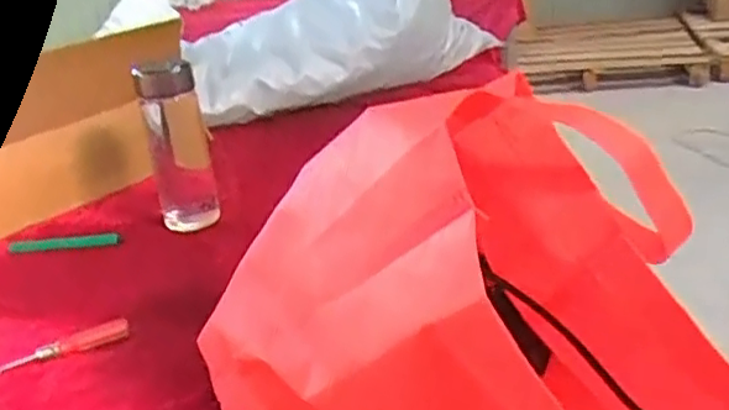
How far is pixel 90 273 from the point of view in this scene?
0.898 m

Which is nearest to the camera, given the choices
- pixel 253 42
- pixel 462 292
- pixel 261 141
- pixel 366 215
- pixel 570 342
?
pixel 462 292

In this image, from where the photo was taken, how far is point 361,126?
0.479 metres

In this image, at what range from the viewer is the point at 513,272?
474 millimetres

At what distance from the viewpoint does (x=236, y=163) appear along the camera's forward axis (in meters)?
1.182

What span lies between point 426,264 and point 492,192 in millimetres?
127

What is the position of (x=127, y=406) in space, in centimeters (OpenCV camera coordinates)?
(-19.4, 16.5, 60.7)

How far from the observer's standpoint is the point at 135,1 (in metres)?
1.300

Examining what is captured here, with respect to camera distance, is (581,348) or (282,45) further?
(282,45)

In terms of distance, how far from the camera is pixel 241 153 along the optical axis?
47.98 inches

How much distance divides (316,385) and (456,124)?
0.174m

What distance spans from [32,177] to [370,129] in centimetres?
71.4

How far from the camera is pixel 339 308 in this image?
1.414 ft

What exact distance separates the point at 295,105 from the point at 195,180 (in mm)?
441

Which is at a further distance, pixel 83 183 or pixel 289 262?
pixel 83 183

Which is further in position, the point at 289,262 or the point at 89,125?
the point at 89,125

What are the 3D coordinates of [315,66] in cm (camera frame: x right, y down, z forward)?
(-9.1, -25.9, 138.5)

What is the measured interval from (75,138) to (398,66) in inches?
24.13

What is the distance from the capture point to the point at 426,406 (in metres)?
0.386

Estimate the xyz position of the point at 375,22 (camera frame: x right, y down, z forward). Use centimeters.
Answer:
(1.9, -32.8, 133.8)

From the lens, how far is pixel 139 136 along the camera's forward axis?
1.046 metres

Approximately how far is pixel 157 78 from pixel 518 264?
54.6 centimetres

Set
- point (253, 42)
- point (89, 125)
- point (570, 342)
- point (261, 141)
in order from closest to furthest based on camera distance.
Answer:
point (570, 342)
point (89, 125)
point (261, 141)
point (253, 42)
